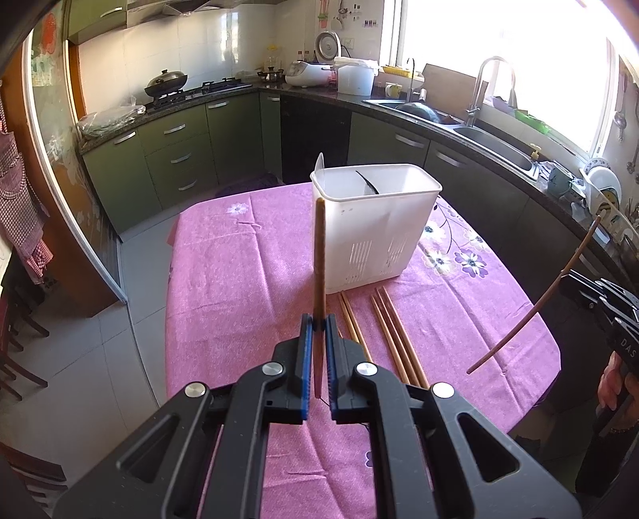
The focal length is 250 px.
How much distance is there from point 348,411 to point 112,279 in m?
1.41

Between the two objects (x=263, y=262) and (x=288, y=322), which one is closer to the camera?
(x=288, y=322)

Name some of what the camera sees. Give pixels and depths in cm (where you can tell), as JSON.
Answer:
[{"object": "chopstick", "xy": [319, 248]}, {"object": "white utensil caddy", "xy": [375, 231], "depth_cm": 26.2}]

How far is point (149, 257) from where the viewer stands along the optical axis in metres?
1.31

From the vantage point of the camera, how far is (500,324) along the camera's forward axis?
0.30 meters

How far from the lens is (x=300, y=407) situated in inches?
2.65

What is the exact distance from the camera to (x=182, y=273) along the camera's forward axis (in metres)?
0.35

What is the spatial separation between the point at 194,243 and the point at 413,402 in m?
0.42

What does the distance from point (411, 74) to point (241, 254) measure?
1.44 metres

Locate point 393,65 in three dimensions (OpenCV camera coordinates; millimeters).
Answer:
(511, -1307, 1192)

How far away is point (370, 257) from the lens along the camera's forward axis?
0.30 meters

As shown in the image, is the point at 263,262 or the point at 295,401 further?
the point at 263,262

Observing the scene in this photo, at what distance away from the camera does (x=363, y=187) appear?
11.02 inches

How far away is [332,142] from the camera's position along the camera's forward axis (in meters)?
1.15

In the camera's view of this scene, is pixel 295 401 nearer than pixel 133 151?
Yes

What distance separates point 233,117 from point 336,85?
0.72 meters

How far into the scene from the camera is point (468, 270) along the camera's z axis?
376 millimetres

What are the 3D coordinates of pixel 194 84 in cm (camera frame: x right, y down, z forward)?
(-100.3, -144.5, 143.4)
